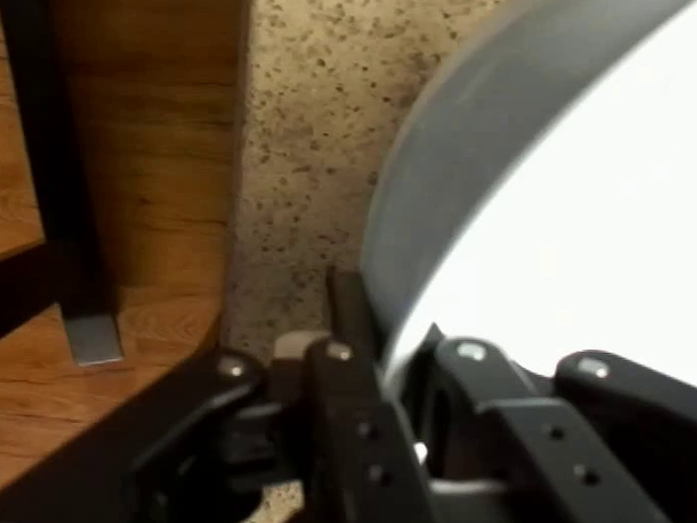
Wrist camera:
Operator: I want the depth gap: how far behind the spot at pixel x=417, y=155 is the spot at pixel x=37, y=216? Tell me briefly.
Robot: by 1035mm
Operator: What's the camera's distance to the spot at pixel x=91, y=2? Tell me briefly.
Robot: Somewhere near 1131mm.
Operator: Say which is more distant from the camera: the spot at pixel x=578, y=356 or the spot at pixel x=148, y=92. Tell me briefly.
Robot: I think the spot at pixel x=148, y=92.
Operator: How far does the camera sit from the spot at pixel x=139, y=51? Tell me briefly.
Robot: The spot at pixel x=139, y=51 sits about 1148mm away.
